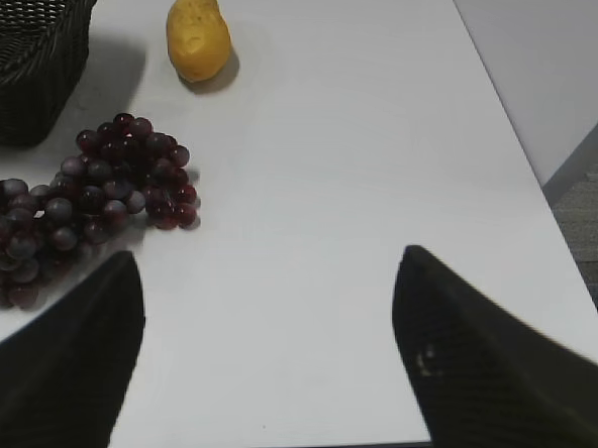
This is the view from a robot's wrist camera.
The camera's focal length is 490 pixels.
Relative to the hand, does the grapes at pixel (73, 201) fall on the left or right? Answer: left
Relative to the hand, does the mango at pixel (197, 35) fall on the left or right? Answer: left
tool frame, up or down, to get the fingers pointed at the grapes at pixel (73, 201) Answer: down
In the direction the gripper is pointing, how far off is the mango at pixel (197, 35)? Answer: approx. 36 centimetres
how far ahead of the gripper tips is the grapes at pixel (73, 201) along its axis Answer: approx. 18 centimetres
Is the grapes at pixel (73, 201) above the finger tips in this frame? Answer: yes
